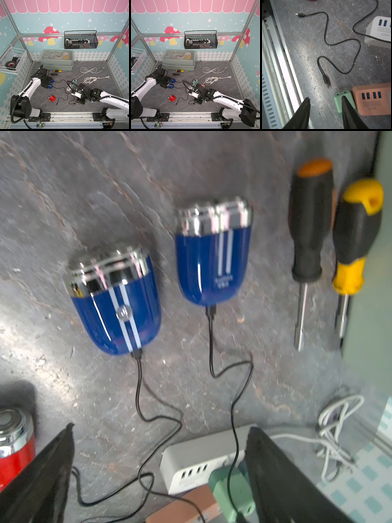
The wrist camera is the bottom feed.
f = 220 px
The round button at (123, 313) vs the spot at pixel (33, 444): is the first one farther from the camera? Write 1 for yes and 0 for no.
0

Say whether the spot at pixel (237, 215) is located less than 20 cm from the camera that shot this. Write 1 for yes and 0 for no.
1

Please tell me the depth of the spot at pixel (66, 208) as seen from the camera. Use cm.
12.0 cm

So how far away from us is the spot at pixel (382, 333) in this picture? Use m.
0.290 m

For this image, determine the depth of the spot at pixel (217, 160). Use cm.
15.4 cm

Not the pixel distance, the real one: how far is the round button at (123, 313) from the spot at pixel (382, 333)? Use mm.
299 mm

